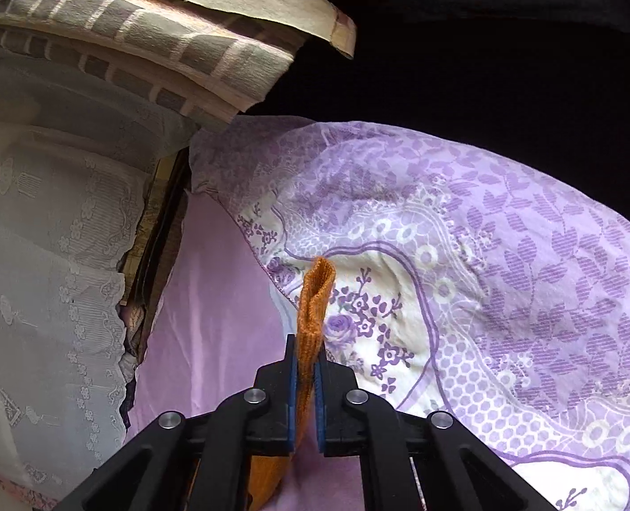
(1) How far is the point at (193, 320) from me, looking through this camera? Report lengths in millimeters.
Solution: 362 mm
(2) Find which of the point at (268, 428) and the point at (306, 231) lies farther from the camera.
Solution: the point at (306, 231)
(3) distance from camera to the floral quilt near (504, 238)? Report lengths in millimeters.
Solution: 107 mm
